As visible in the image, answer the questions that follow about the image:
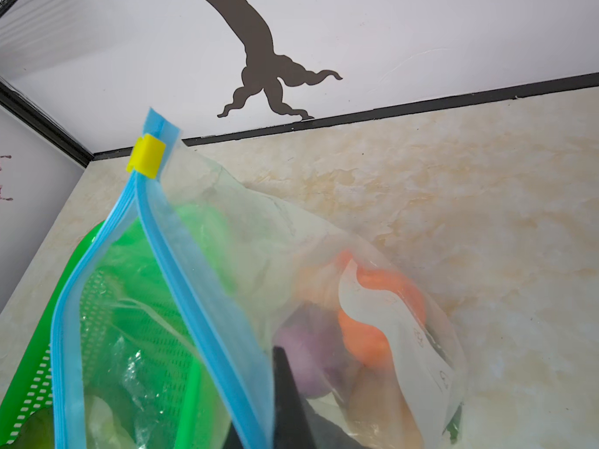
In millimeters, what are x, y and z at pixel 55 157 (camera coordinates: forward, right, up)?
(674, -626, 159)

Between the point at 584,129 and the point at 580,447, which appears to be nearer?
the point at 580,447

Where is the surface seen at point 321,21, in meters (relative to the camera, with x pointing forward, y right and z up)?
(0.404, 0.030, 0.273)

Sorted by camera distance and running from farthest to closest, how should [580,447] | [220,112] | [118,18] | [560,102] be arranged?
[220,112]
[118,18]
[560,102]
[580,447]

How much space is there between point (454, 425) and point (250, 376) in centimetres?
28.3

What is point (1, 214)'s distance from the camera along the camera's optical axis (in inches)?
22.97

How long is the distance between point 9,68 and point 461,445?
0.909 meters

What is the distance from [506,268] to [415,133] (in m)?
0.198

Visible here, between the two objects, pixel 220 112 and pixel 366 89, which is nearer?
pixel 366 89

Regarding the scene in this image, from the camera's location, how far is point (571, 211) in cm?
33.2

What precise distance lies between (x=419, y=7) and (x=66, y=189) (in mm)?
854

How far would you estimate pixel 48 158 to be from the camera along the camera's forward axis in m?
0.659

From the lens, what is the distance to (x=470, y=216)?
0.359 m

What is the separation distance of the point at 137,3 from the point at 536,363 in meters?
0.632

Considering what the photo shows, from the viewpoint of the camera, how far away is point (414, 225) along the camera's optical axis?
374 mm

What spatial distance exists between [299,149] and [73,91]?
1.670 ft

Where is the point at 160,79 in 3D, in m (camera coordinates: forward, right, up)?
(0.511, -0.264, 0.258)

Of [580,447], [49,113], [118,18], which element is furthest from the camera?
[49,113]

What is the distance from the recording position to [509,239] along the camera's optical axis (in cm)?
33.7

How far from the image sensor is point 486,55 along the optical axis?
0.415 m

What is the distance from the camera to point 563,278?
309 mm

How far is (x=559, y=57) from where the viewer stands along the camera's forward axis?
0.404 m

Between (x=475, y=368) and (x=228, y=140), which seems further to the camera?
(x=228, y=140)
